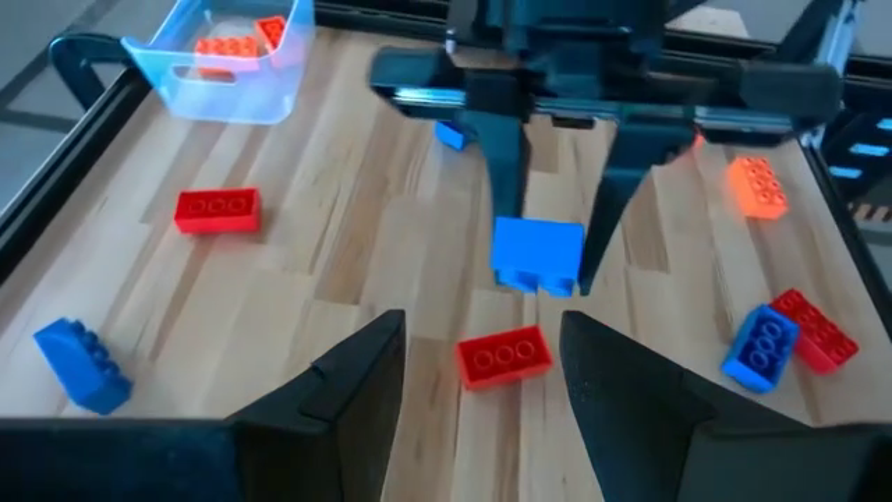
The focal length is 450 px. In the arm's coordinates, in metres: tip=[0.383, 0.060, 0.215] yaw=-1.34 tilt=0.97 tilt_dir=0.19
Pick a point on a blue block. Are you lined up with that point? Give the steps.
Blue block: pixel (98, 385)
Where the gripper would land if lowered straight down: (445, 486)
Gap right in the image ≈ -0.222 m
Gap up in the image ≈ 0.049 m
Image right, in the arm's axes = (cos(yaw), sin(yaw)) = (cos(-1.34), sin(-1.34)) = (0.229, -0.973)
Image up, in the arm's axes = (-sin(yaw), cos(yaw)) = (0.973, 0.229)
Move = gap right × image right + gap up × image up = -0.222 × (0.229, -0.973) + 0.049 × (0.973, 0.229) = (-0.003, 0.227) m
Target = tip + move = (0.383, 0.060) + (-0.003, 0.227) = (0.380, 0.287) m
Length of the move = √((-0.003)² + 0.227²) = 0.227 m
Lined up (within 0.02 m)? 0.227 ≥ 0.02, so no
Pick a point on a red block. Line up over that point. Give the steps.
Red block: pixel (503, 357)
Where the gripper would land if lowered straight down: (445, 486)
Gap right in the image ≈ 0.042 m
Gap up in the image ≈ 0.083 m
Image right, in the arm's axes = (cos(yaw), sin(yaw)) = (cos(-1.34), sin(-1.34)) = (0.229, -0.973)
Image up, in the arm's axes = (-sin(yaw), cos(yaw)) = (0.973, 0.229)
Move = gap right × image right + gap up × image up = 0.042 × (0.229, -0.973) + 0.083 × (0.973, 0.229) = (0.090, -0.022) m
Target = tip + move = (0.383, 0.060) + (0.090, -0.022) = (0.473, 0.038) m
Length of the move = √(0.090² + (-0.022)²) = 0.093 m
Already lined up (within 0.02 m)? 0.093 ≥ 0.02, so no
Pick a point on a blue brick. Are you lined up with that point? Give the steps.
Blue brick: pixel (754, 364)
Where the gripper would land if lowered straight down: (445, 486)
Gap right in the image ≈ 0.231 m
Gap up in the image ≈ 0.079 m
Image right, in the arm's axes = (cos(yaw), sin(yaw)) = (cos(-1.34), sin(-1.34)) = (0.229, -0.973)
Image up, in the arm's axes = (-sin(yaw), cos(yaw)) = (0.973, 0.229)
Move = gap right × image right + gap up × image up = 0.231 × (0.229, -0.973) + 0.079 × (0.973, 0.229) = (0.130, -0.207) m
Target = tip + move = (0.383, 0.060) + (0.130, -0.207) = (0.513, -0.147) m
Length of the move = √(0.130² + (-0.207)²) = 0.244 m
Lined up (within 0.02 m)? 0.244 ≥ 0.02, so no
